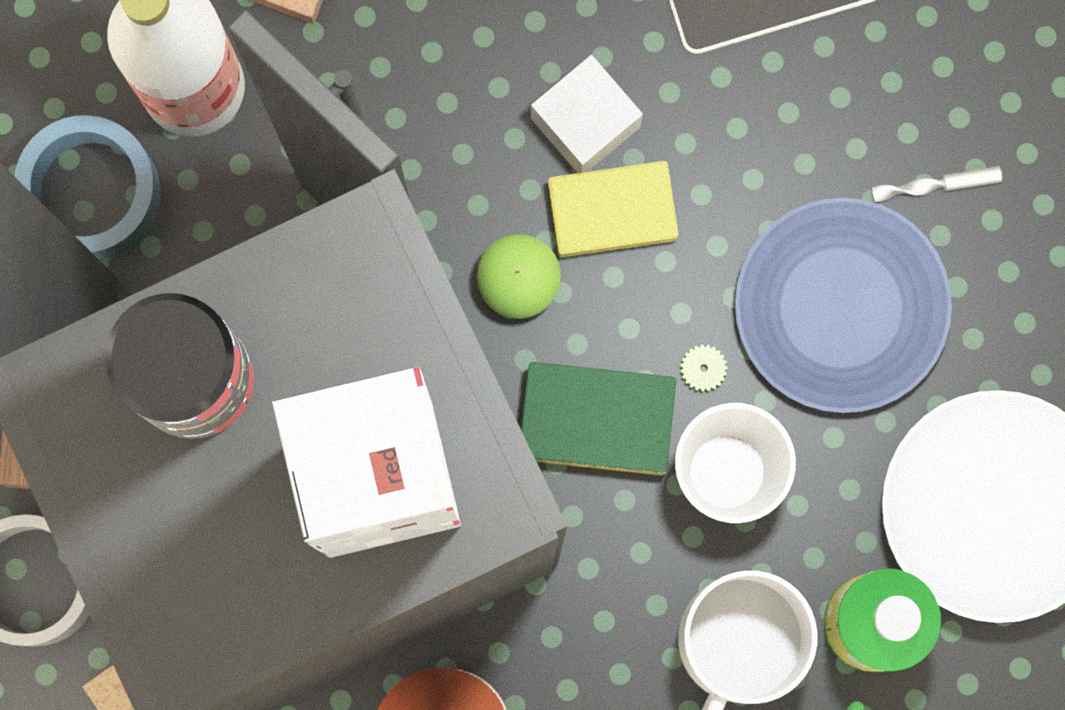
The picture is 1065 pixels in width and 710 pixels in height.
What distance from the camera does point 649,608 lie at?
228.7cm

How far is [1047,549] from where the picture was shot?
2283 millimetres

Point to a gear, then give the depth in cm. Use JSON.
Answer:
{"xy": [711, 364], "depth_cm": 229.5}

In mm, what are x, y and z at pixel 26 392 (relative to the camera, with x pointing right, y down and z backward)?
(-277, 21, -1734)

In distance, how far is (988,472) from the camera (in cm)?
229.3

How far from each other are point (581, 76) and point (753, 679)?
45.0cm

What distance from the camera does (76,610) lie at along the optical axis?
2238 millimetres

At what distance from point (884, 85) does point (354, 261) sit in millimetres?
700

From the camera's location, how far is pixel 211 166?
2319 mm

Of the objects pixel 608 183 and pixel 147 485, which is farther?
pixel 608 183

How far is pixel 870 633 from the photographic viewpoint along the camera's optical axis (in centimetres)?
214.7

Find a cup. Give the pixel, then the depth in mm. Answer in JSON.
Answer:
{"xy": [735, 462], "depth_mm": 2294}

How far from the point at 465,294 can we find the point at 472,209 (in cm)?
6.3

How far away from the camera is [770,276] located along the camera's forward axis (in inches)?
90.58

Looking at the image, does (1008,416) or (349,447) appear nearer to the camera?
(349,447)

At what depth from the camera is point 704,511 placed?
86.46 inches

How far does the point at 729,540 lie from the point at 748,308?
16.9 centimetres

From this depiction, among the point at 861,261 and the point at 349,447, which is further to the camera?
the point at 861,261

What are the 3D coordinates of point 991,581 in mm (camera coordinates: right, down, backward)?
(330, 163, -2279)
